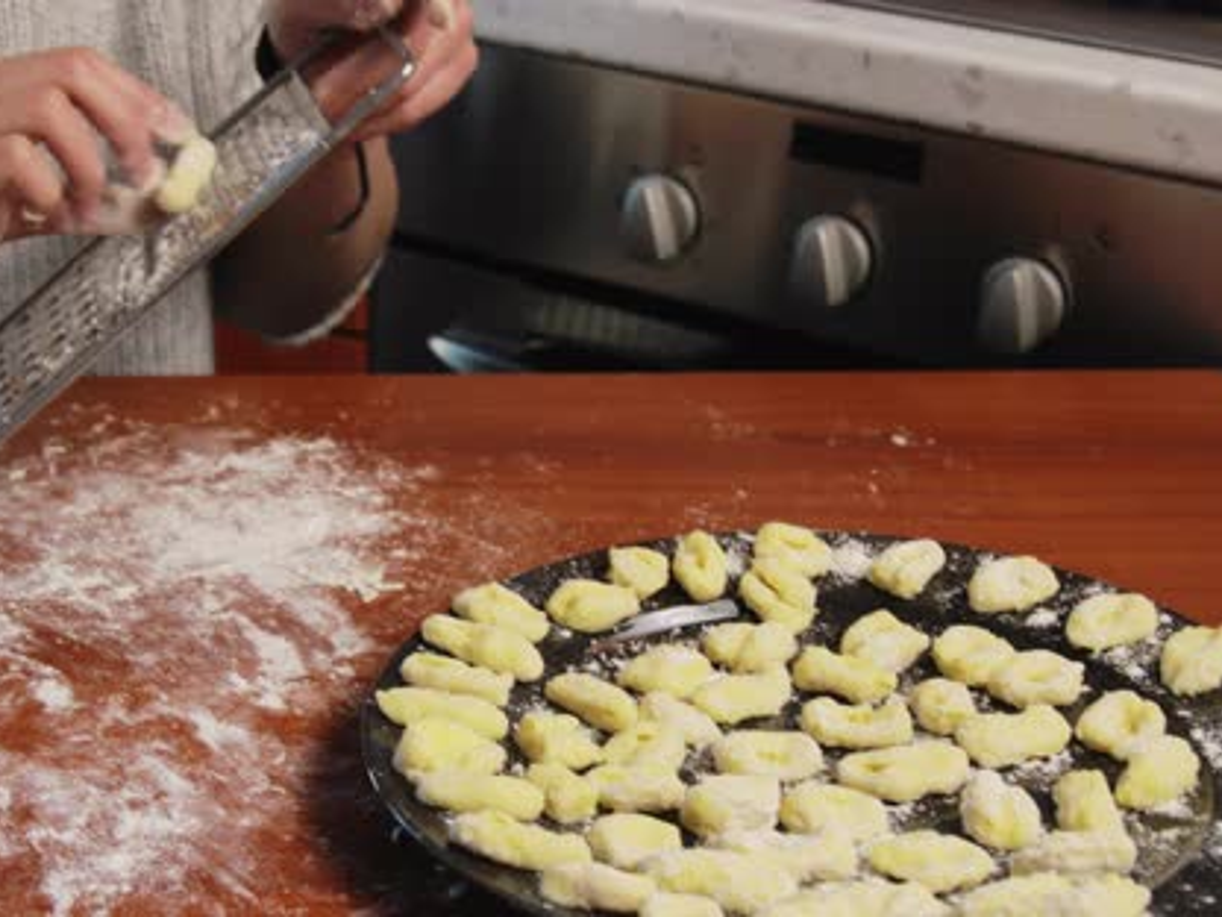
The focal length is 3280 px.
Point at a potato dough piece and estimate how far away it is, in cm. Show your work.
Position in the image: (906, 771)
Opposite edges: (838, 777), (970, 765)
Apparent size = sqrt((970 - 838)**2 + (777 - 765)**2) = 133 px
Real size ~ 4.0 cm
Depth = focal length * real size / apparent size = 3280 * 4.0 / 133 = 98.6 cm
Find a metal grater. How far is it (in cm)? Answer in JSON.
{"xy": [101, 301], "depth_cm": 118.2}
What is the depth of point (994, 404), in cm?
130.0
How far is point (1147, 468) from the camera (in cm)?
123.0
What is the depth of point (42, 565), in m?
1.167
